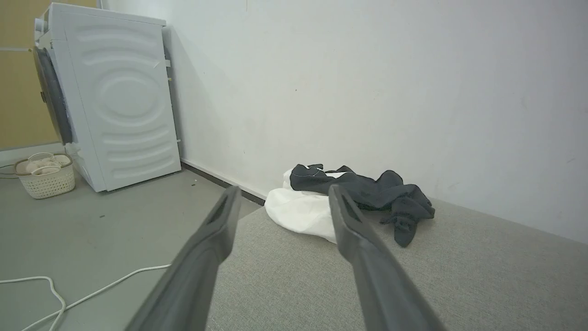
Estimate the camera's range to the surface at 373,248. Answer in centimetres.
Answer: I'd say 6.4 cm.
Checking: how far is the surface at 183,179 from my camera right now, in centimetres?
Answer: The camera is 144.6 cm from the surface at 183,179.
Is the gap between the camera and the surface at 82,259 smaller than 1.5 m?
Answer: yes
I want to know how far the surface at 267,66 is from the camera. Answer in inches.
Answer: Estimated at 35.2 in.
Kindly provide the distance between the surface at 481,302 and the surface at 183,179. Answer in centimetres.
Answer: Somewhere around 150.1 cm.
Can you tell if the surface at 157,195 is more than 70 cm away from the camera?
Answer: yes
